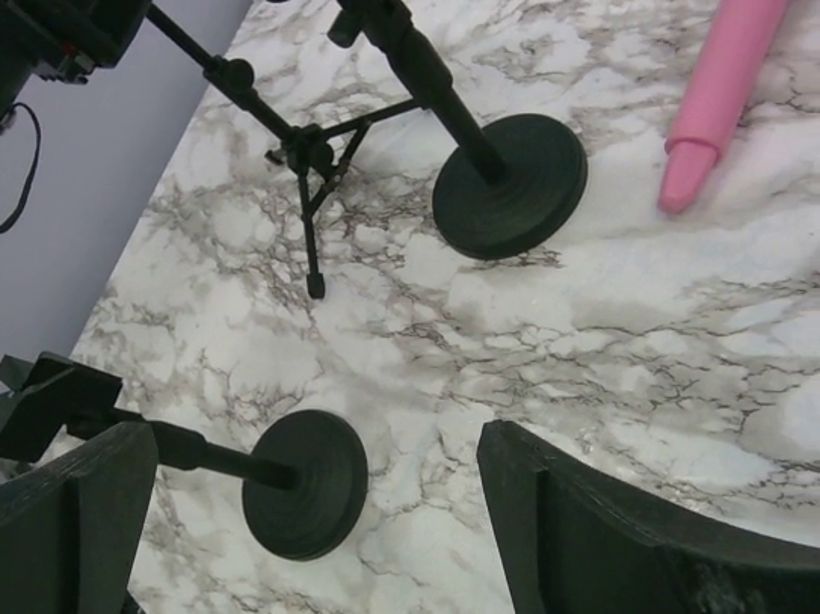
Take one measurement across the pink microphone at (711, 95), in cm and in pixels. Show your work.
Real size ≈ 3.1 cm
Edge pixels: (689, 86), (742, 108)
Size in the image = √((742 − 689)² + (108 − 86)²) = 57 px
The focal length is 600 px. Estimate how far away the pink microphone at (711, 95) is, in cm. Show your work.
Depth = focal length × real size / size in the image = 600 × 3.1 / 57 = 32.6 cm
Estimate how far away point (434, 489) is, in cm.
37.9
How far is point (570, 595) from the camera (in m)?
0.092
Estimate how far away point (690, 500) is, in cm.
29.3
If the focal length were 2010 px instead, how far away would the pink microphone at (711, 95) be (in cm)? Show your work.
Depth = focal length × real size / size in the image = 2010 × 3.1 / 57 = 109.3 cm
